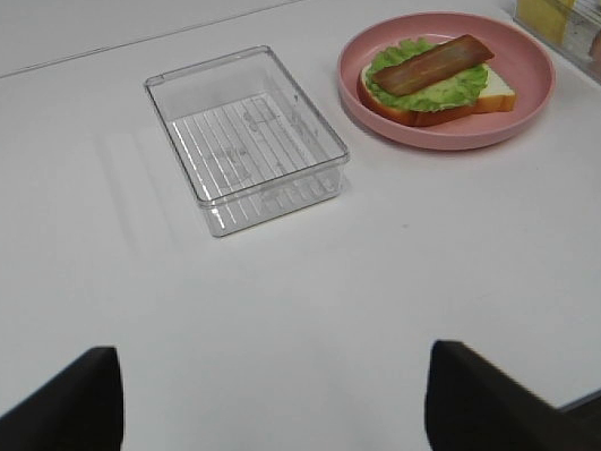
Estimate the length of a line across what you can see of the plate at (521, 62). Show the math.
Real size ≈ 20.3 cm
Opposite edges: (338, 81), (554, 81)
Size in pixels = 554 − 338 = 216 px
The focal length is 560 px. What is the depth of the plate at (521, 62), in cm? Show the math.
Depth = focal length × real size ÷ size in pixels = 560 × 20.3 ÷ 216 = 52.6 cm
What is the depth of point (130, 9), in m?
0.733
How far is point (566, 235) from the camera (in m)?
0.453
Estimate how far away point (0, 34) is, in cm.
71.1
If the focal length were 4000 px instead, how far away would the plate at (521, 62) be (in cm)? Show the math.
Depth = focal length × real size ÷ size in pixels = 4000 × 20.3 ÷ 216 = 375.9 cm
